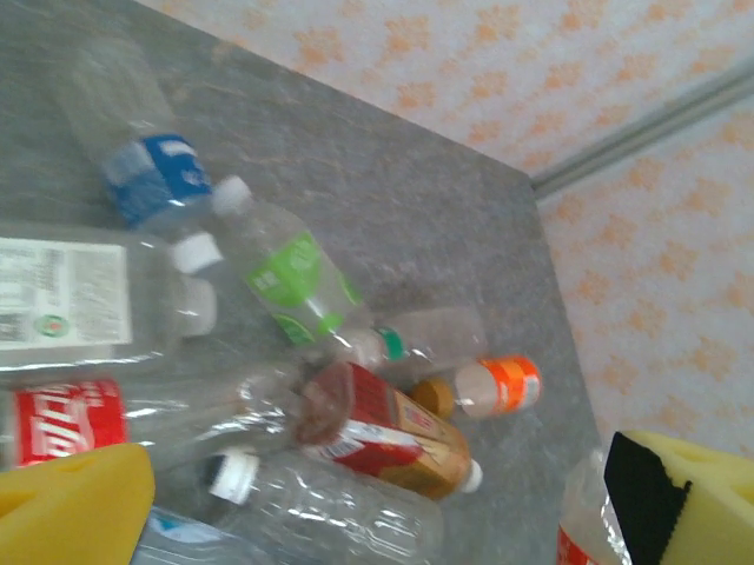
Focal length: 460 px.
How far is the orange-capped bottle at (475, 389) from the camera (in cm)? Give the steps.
Real size ~ 5.5 cm
Endpoints: (470, 363), (481, 418)
Size in pixels = sqrt((481 - 470)**2 + (418 - 363)**2) = 56 px
Distance from the camera = focal length * real size / size in pixels = 460 * 5.5 / 56 = 45.2 cm
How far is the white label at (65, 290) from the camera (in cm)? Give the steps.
Real size ~ 5.8 cm
Endpoints: (65, 243), (65, 346)
Size in pixels = 346 - 243 = 103 px
Distance from the camera = focal length * real size / size in pixels = 460 * 5.8 / 103 = 25.9 cm
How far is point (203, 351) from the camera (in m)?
0.338
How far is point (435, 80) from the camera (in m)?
0.556
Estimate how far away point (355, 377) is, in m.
0.339
